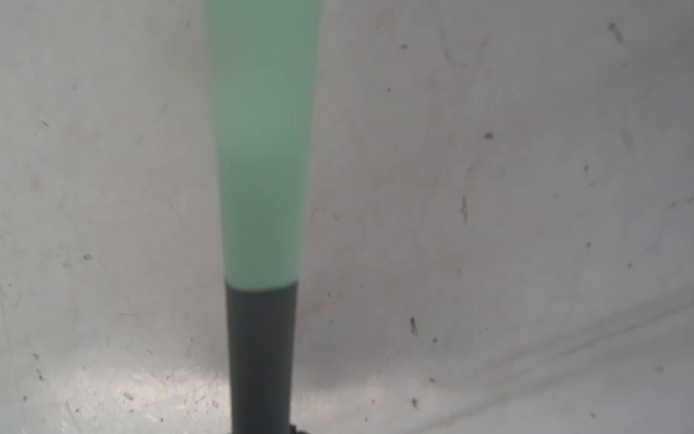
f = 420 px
In camera coordinates, the point at (13,143) has a depth of 0.092 m.
The image puts the point at (649,140) at a depth of 0.118 m.
In terms of distance to the camera, between the point at (670,408) and the point at (376,148) the larger belongs to the point at (670,408).
Seen from the camera, the point at (312,428) lies further off than the point at (83,75) by about 0.026 m.
The point at (389,347) lies at roughly 0.118 m from the camera.
The segment joining the point at (649,140) and the point at (389,347) has a length of 0.078 m.
